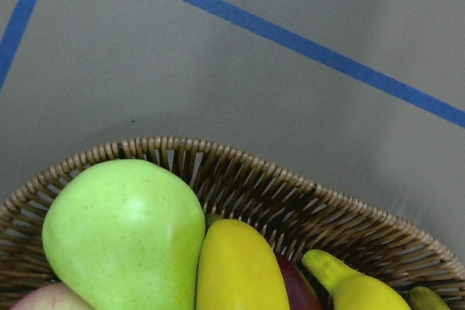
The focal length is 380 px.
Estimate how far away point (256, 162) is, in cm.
19.3
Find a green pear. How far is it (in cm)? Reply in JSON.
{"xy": [124, 226], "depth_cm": 15.4}
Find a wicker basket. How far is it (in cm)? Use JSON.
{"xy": [299, 214], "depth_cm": 21.6}
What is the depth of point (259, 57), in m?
0.23
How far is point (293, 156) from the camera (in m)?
0.24
